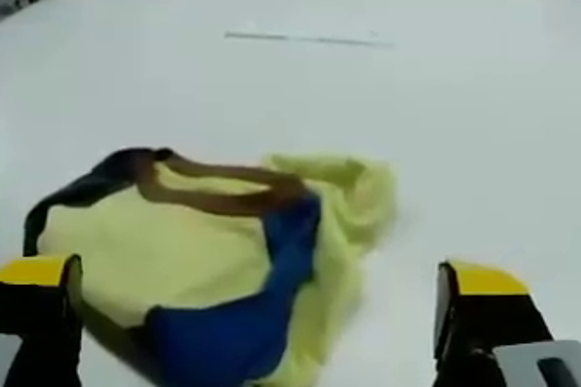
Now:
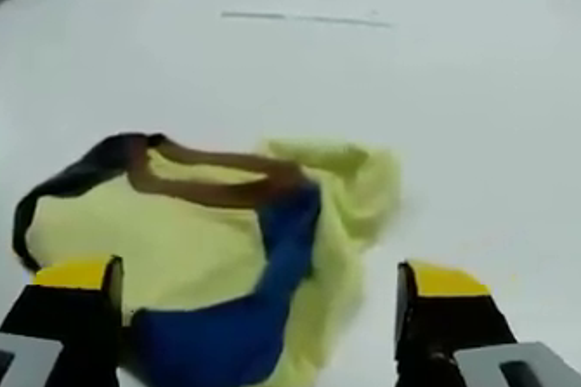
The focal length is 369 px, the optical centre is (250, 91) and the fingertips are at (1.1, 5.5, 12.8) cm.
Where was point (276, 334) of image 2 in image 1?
[280, 332]
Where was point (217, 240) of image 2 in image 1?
[224, 245]
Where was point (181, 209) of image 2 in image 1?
[190, 217]
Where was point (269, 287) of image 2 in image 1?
[274, 288]
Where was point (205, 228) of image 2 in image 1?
[213, 234]
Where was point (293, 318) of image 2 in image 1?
[296, 318]
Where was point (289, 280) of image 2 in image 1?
[291, 283]
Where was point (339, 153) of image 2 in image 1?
[338, 166]
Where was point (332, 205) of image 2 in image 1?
[331, 214]
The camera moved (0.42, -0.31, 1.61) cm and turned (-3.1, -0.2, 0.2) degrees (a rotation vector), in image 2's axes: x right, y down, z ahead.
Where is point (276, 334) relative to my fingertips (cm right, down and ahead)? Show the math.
Match in image 1: (280, 332)
Lens distortion: large, but it mostly cancels out here
Without the rotation = (280, 332) rotated by (3.1, 0.2, -0.2) degrees = (281, 304)
Shift in y = 304 − 334 = -30 px
Pixels from centre = 304 − 91 = 213 px
Depth = (focal length × move down − pixels from centre × move ahead) / shift = (369 × (-0.31) − 213 × 1.61) / (-30) = (-114.39 − 342.93) / (-30) = -457.32 / (-30) = 15.2 cm
Right of the camera ≈ 1.3 cm
Down from the camera ≈ 11.9 cm
From the fingertips = (right, down, depth) − fingertips = (1.3, 11.9, 15.2) − (1.1, 5.5, 12.8) = (0.2, 6.4, 2.4) cm
Between the fingers? no
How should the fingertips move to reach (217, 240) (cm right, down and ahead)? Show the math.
Match in image 1: (224, 245)
Lens distortion: too large to triangulate
Depth by eye ≈ 20.3 cm
Right of the camera ≈ -1.9 cm
Down from the camera ≈ 8.7 cm
From the fingertips = (right, down, depth) − fingertips = (-1.9, 8.7, 20.3) − (1.1, 5.5, 12.8) = (-3.0, 3.2, 7.5) cm
Between the fingers? no
